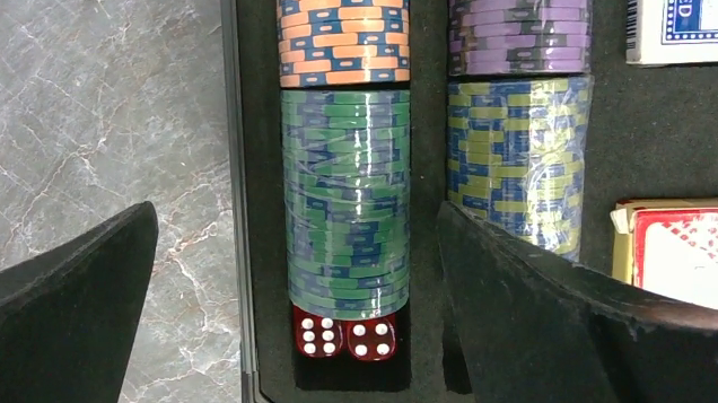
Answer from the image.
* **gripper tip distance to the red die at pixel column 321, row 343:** 2.1 inches
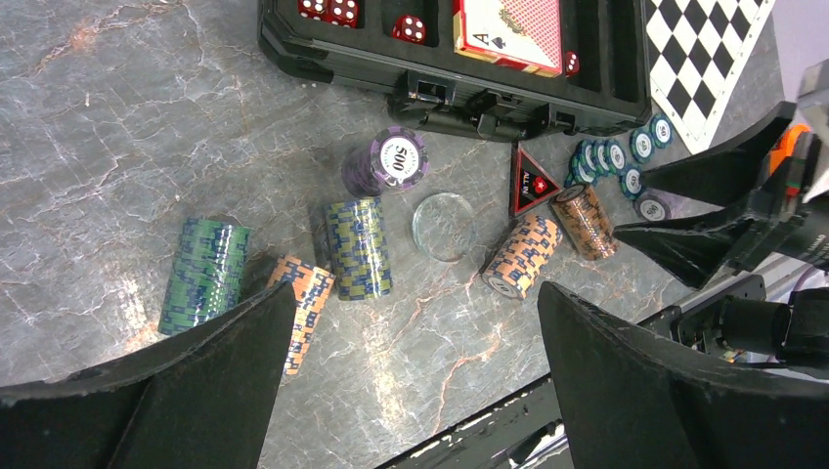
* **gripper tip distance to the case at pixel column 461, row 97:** 8.0 inches
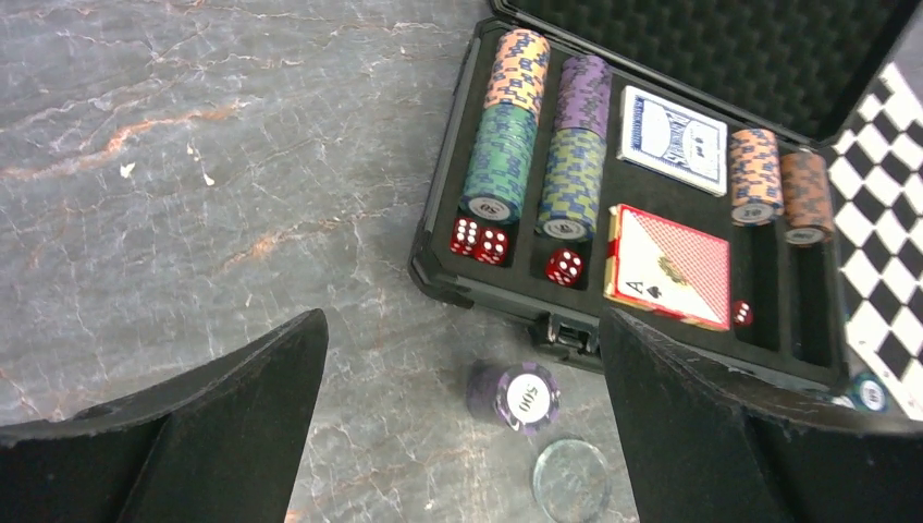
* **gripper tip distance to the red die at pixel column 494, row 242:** 5.9 inches
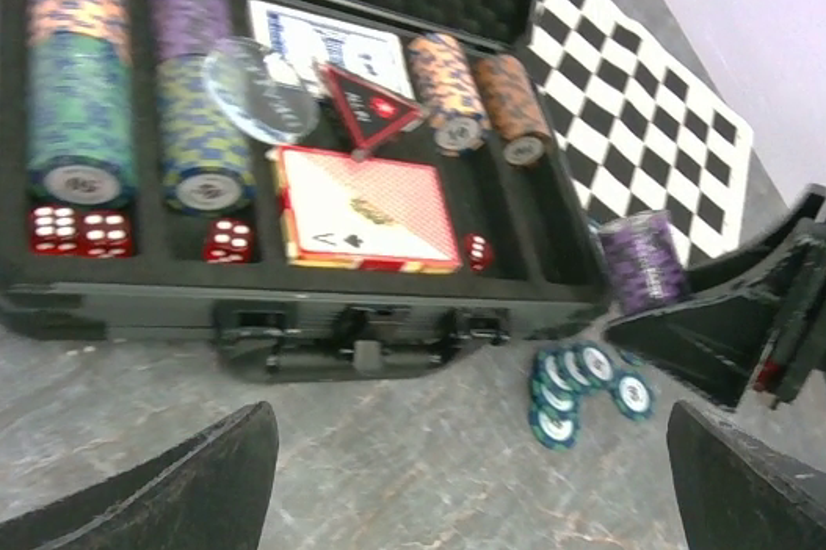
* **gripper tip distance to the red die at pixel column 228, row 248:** 8.1 inches
